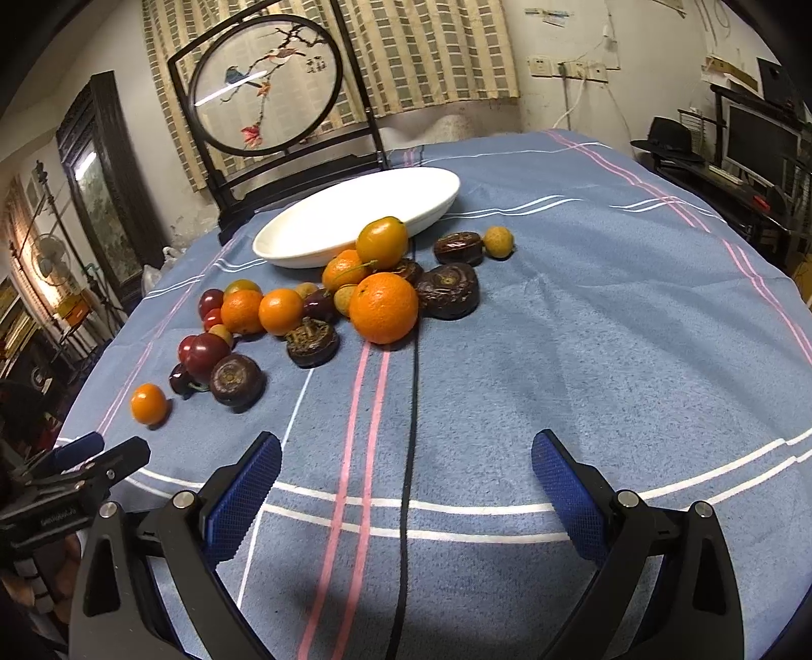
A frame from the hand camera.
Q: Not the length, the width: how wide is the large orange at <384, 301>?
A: approx. 4.3 cm
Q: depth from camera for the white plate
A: approx. 38.6 cm
